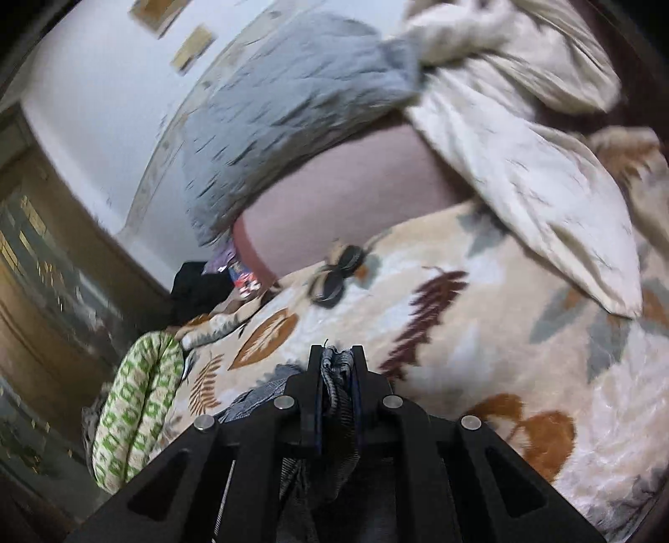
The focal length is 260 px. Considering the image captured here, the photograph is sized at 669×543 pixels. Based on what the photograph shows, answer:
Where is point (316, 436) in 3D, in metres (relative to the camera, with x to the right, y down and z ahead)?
(-0.005, 0.046, 0.069)

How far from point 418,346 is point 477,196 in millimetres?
222

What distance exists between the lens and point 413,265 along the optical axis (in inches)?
12.41

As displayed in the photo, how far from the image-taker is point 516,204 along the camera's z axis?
20.4 centimetres

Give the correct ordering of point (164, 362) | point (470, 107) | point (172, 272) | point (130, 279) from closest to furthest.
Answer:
point (470, 107)
point (164, 362)
point (130, 279)
point (172, 272)

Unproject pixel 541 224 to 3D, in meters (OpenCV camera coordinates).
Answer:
(0.198, -0.060, 0.179)

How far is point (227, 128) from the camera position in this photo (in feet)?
1.466

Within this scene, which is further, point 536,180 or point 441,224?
point 441,224

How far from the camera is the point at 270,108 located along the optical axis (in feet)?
1.183

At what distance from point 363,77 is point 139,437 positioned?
846 mm

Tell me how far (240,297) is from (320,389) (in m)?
0.598

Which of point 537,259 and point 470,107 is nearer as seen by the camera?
point 537,259

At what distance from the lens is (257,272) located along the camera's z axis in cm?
61.7

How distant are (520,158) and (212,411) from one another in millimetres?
589

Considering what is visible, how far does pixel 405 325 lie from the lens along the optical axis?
0.859 ft

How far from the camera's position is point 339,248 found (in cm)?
39.3

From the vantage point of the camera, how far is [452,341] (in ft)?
0.685
